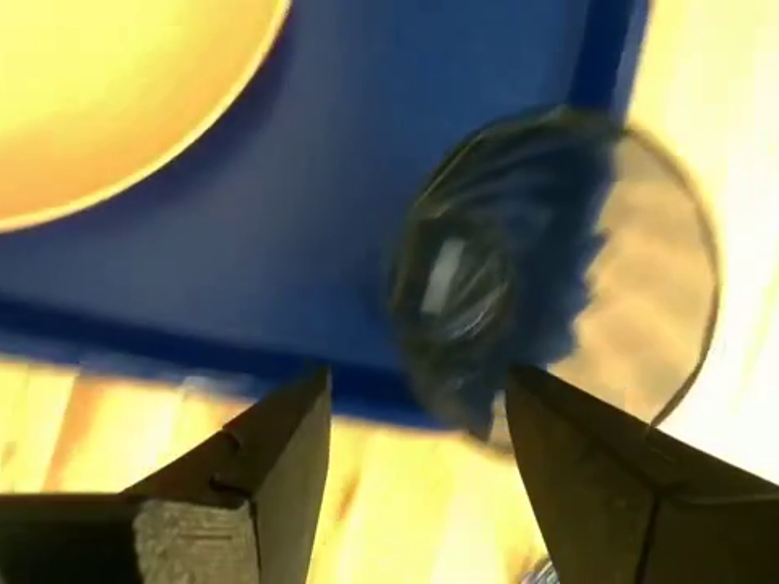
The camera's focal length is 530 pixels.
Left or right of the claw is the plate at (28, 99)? Left.
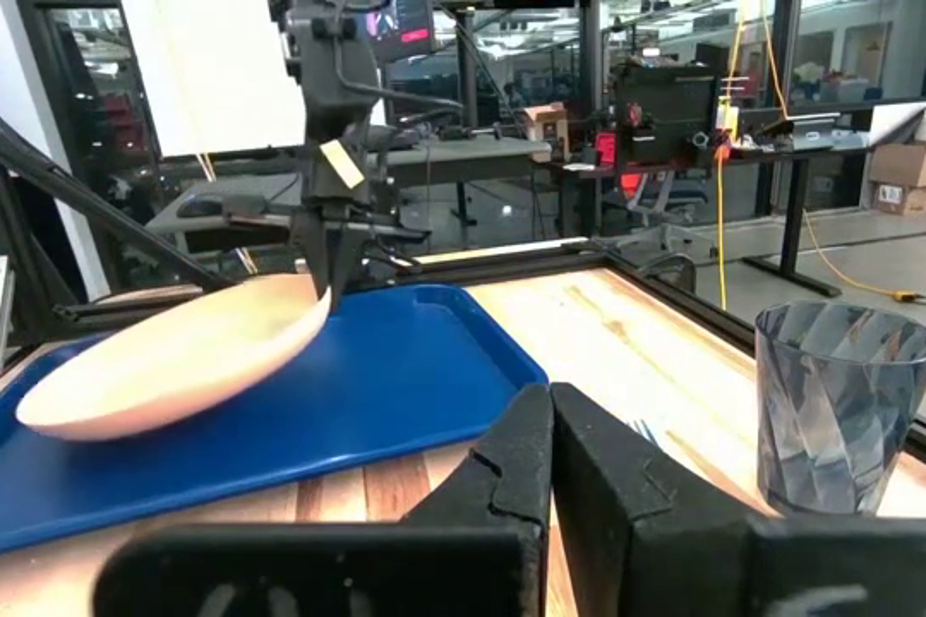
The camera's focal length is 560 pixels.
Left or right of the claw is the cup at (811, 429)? Right.
